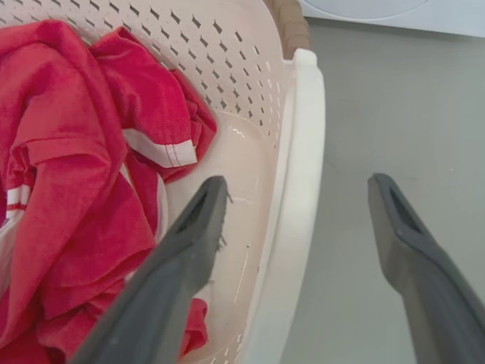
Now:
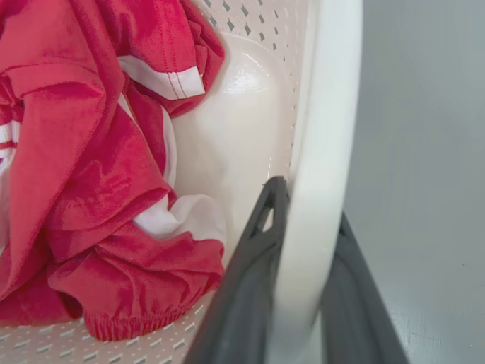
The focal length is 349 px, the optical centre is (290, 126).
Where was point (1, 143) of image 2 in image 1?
[10, 204]
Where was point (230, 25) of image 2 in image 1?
[223, 104]
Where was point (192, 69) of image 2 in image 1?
[187, 142]
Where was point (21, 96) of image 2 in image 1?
[36, 164]
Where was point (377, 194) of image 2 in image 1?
[347, 257]
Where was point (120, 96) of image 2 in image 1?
[122, 165]
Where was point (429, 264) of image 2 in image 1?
[394, 325]
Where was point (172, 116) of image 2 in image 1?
[166, 182]
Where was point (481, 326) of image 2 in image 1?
out of view
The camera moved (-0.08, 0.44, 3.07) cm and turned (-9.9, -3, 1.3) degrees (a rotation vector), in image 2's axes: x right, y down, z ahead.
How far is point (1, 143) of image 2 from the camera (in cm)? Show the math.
Same point in image 1: (10, 204)
Lens distortion: too large to triangulate
Depth by eye: about 15.9 cm
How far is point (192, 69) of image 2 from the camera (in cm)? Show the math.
Same point in image 1: (187, 142)
Lens distortion: small
With the camera's turn undone = (187, 142) rotated by (9.9, 3, -1.3) degrees = (206, 84)
Parallax in y = 84 - 69 = 15 px
Pixels from centre = 84 - 126 = -42 px
Depth = (focal length * move down - pixels from centre * move ahead) / parallax = (349 * 0.44 - (-42) * 3.07) / 15 = (153.56 - (-128.94)) / 15 = 282.5 / 15 = 18.8 cm
